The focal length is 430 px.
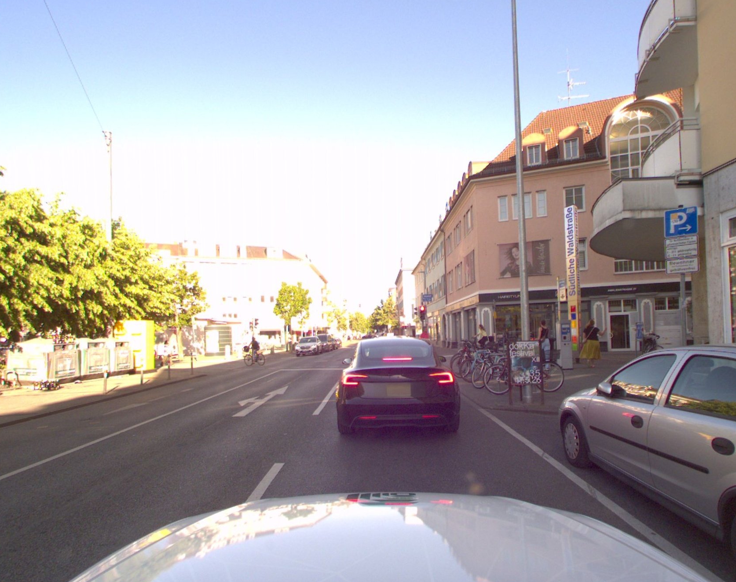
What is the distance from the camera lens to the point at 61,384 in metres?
15.0

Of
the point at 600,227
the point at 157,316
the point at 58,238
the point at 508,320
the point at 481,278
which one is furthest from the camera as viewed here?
the point at 508,320

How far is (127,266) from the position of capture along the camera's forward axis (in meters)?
20.4

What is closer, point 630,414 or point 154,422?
point 630,414

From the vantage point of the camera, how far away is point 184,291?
115ft

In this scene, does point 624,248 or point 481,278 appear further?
point 481,278

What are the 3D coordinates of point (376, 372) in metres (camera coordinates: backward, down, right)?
(-5.82, 1.12, 0.12)

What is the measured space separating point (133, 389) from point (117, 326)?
6.99 metres

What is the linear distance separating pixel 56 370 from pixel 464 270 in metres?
25.1

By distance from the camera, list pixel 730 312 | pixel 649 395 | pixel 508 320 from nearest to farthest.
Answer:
pixel 649 395 < pixel 730 312 < pixel 508 320

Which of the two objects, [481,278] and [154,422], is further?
[481,278]

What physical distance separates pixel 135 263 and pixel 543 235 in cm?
2264

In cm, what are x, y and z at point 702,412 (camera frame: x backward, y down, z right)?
(-277, 81, 225)

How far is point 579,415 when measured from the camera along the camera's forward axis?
4.49 metres

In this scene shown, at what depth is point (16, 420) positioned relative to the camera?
9.07m

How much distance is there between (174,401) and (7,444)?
4267 mm

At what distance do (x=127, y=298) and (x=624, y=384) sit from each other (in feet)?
69.6

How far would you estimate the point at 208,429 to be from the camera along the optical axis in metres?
6.98

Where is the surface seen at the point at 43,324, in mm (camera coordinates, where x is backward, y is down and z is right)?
(-16395, 1297, -12335)

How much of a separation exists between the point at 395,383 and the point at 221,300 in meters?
79.5

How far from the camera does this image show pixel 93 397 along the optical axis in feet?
40.3

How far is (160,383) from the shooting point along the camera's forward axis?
50.5 ft

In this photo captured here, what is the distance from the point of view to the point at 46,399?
11974 mm
